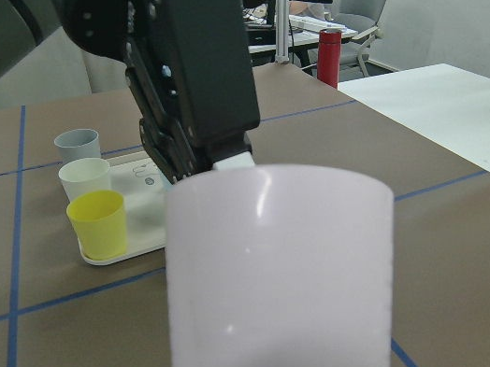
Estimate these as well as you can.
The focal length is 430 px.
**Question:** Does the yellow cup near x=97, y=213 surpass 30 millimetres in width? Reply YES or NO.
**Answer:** YES.

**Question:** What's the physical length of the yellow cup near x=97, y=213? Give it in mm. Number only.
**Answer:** 97

